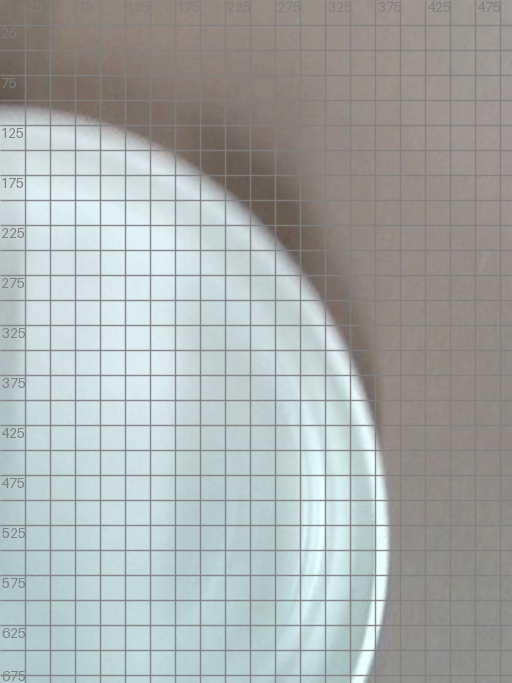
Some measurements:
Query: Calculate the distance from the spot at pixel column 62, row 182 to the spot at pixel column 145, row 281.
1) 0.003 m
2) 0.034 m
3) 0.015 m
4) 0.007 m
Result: 2
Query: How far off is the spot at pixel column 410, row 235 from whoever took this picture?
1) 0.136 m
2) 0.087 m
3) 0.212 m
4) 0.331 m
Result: 3
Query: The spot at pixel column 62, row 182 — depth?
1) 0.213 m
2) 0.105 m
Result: 1
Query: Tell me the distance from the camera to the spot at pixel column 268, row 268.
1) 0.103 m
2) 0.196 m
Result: 2
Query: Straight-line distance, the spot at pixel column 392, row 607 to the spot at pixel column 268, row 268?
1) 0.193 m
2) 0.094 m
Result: 2
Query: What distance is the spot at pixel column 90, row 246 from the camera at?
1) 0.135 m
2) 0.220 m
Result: 2
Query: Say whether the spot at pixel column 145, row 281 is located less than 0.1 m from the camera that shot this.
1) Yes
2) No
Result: 2
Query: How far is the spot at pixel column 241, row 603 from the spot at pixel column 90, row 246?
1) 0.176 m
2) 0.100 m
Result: 2
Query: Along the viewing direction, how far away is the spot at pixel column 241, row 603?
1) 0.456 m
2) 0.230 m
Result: 2
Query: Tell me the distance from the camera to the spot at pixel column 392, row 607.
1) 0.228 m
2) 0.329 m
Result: 1
